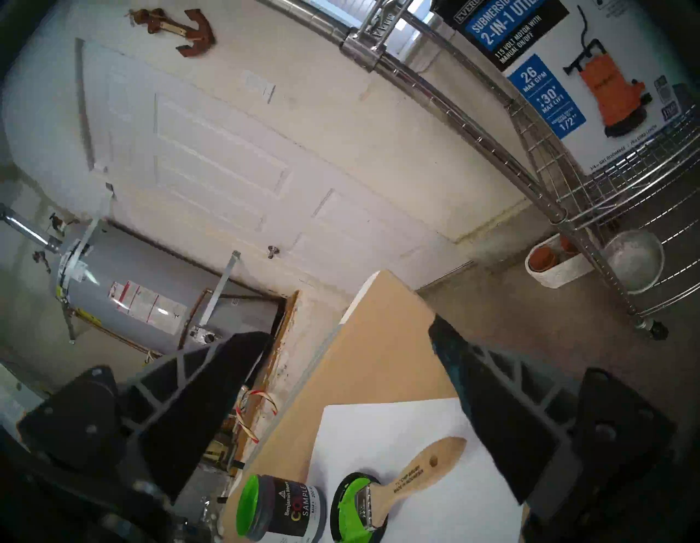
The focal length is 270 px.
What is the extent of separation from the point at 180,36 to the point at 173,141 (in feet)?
1.656

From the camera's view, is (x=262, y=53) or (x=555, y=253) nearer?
(x=262, y=53)

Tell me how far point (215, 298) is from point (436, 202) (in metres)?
1.358

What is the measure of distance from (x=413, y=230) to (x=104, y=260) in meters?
1.777

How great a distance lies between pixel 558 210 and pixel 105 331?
87.16 inches

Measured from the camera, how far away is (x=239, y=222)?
1.448 metres

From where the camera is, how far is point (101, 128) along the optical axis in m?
1.055

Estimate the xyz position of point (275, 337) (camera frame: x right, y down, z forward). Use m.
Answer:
(-0.462, 0.470, 1.695)

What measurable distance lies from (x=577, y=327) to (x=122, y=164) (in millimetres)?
2152

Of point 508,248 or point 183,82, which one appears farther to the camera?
point 508,248

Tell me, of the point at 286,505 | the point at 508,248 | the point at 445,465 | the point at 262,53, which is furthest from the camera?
the point at 508,248

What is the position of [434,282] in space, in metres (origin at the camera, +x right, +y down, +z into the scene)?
(0.501, 0.100, 1.496)

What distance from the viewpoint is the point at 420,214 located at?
1.101 meters

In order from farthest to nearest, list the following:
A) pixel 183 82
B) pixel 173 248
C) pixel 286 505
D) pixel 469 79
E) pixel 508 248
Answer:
pixel 173 248 → pixel 508 248 → pixel 183 82 → pixel 469 79 → pixel 286 505

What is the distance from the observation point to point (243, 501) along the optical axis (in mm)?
252

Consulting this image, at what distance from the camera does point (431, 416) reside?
203mm

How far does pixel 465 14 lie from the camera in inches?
9.04

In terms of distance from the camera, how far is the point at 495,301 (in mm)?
1102

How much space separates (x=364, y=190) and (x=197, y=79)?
732 mm

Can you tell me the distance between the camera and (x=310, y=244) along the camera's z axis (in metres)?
1.467

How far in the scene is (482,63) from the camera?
576 mm

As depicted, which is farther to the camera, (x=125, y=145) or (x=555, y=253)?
(x=125, y=145)

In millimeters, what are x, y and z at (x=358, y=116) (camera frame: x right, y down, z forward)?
(37, -471, 815)
